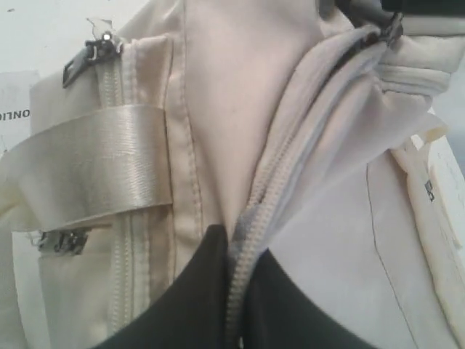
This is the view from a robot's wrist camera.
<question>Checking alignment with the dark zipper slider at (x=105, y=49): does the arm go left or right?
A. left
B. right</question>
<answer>A. left</answer>
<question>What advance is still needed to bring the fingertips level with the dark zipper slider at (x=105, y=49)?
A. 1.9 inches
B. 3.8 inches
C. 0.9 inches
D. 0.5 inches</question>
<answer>A. 1.9 inches</answer>
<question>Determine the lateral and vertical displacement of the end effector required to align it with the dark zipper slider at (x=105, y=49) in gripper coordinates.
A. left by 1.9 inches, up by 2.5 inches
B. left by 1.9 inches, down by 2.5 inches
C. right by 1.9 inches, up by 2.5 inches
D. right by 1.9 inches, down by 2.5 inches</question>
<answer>A. left by 1.9 inches, up by 2.5 inches</answer>
